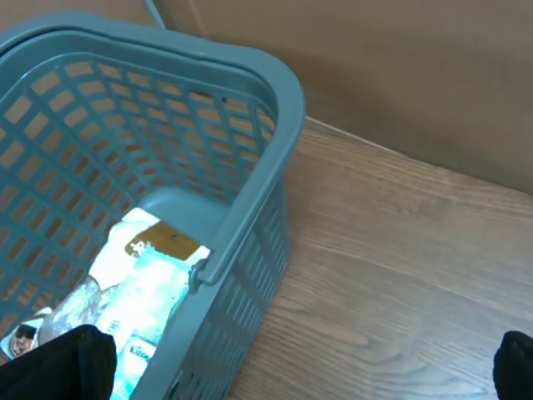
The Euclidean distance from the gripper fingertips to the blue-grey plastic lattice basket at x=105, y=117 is 42.0 centimeters.
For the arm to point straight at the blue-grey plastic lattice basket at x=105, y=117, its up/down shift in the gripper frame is 3.2 centimeters down.
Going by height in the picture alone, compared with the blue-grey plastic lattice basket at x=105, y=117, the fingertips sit lower.
